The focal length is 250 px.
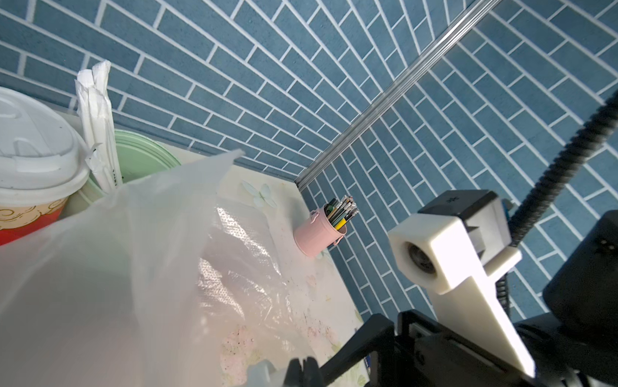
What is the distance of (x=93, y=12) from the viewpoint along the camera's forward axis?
369 millimetres

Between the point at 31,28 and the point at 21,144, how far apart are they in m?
0.303

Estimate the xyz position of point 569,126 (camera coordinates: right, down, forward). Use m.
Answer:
(0.551, -0.129, 0.561)

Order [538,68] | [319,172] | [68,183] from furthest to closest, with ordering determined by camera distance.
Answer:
[319,172]
[538,68]
[68,183]

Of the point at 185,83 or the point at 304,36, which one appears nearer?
the point at 185,83

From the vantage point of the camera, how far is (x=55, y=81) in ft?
1.306

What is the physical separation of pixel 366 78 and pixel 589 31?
453 mm

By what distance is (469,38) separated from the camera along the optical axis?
700 mm

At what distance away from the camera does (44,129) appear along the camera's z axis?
18.4 cm

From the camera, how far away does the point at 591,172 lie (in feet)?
1.728

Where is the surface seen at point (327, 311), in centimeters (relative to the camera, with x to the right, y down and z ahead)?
(4.6, 27.7, 59.7)

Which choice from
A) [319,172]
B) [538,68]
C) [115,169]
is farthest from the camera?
[319,172]

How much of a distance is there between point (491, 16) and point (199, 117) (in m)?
0.749

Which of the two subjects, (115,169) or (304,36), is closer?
(115,169)

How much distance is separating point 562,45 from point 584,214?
13.60 inches

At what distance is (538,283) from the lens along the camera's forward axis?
1.756 ft

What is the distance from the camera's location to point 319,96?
68.8 cm

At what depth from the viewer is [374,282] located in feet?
2.445

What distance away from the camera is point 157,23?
1.348ft

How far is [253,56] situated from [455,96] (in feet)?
1.739

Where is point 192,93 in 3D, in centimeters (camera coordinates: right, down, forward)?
(-23.6, -18.4, 51.7)

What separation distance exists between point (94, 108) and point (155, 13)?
26.6 cm

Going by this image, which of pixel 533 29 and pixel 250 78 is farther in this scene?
pixel 533 29
